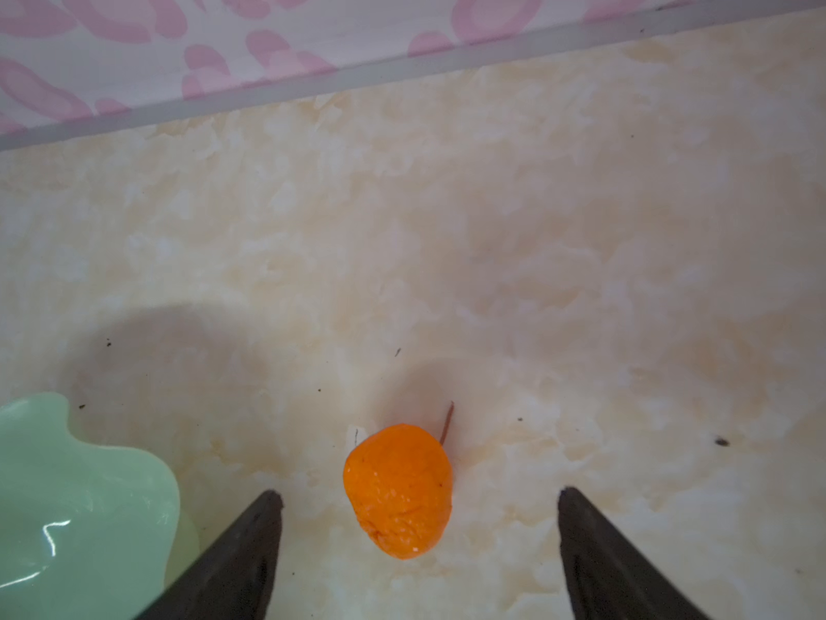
**What translation, sideways and vertical only, points the jaws at the mint-green fruit bowl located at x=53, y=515? Use centimetres.**
Left 20.6 cm and down 10.0 cm.

**from the fingertips, is the orange ball under 9 cm away
True or false?**
True.

**How far away from the viewer does the mint-green fruit bowl sit? Use centimetres.**
Approximately 19.8 cm.

